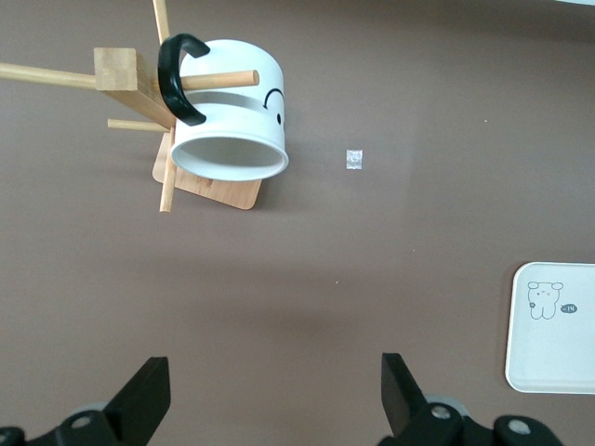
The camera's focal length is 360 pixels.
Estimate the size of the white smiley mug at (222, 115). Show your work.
True size ≈ 12.2 cm
Edge pixels: (218, 40), (226, 181)
Size in the image = √((226 − 218)² + (181 − 40)²) = 141 px
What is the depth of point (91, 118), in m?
0.545
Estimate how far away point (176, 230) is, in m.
0.563
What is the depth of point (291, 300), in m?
0.577
